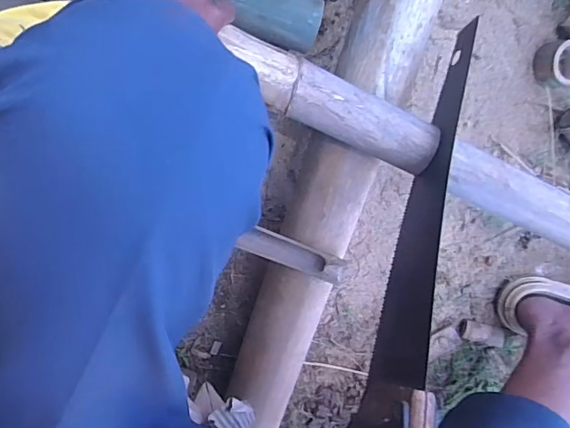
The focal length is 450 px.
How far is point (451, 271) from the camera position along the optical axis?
71.3cm

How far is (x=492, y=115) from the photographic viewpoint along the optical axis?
27.62 inches

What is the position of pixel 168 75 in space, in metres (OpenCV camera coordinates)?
(-0.046, -0.055, 0.176)

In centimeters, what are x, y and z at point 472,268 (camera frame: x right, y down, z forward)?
(28.9, 8.5, 72.5)

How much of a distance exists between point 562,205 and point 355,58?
0.902 ft

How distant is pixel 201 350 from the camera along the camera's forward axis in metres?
0.66

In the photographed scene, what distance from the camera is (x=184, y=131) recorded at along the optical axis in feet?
0.60

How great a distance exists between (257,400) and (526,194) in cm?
41.0

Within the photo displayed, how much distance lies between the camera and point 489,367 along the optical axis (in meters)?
0.74

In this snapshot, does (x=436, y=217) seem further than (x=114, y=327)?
Yes

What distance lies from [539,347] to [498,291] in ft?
0.33

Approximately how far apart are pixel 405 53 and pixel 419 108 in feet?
0.56

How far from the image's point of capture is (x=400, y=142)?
472 millimetres

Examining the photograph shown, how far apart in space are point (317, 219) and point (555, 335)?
0.37 meters

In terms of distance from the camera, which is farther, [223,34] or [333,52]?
[333,52]

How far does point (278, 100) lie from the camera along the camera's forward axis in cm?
45.4

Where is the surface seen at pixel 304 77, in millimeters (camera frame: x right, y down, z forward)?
(18, -133, 445)

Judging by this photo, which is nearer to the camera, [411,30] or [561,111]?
[411,30]

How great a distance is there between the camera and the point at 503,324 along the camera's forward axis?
2.396ft

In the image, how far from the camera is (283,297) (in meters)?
0.58

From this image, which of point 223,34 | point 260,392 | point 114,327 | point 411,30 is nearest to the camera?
point 114,327

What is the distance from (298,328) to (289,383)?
3.81 inches

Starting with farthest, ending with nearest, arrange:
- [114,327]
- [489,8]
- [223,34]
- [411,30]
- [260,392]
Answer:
[489,8] > [260,392] > [411,30] > [223,34] > [114,327]
